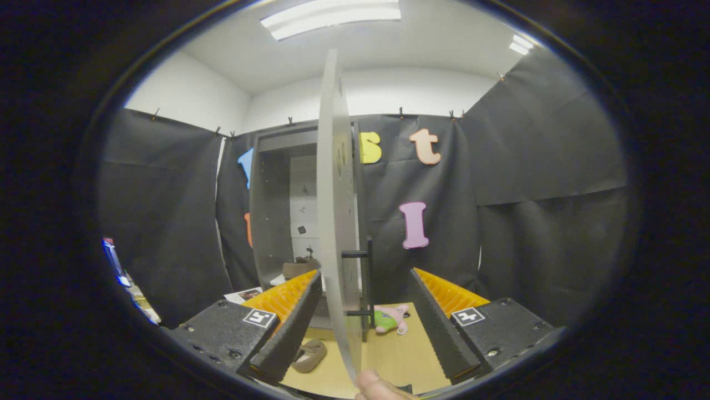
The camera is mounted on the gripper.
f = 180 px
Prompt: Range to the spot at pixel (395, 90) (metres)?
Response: 1.205 m.

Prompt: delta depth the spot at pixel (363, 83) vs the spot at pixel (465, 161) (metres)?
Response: It's 0.262 m farther away.

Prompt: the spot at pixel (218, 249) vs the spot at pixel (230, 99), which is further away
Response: That's the spot at pixel (230, 99).

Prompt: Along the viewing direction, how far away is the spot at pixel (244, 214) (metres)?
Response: 1.033 m.

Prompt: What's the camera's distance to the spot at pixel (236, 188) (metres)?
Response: I'd say 1.051 m.

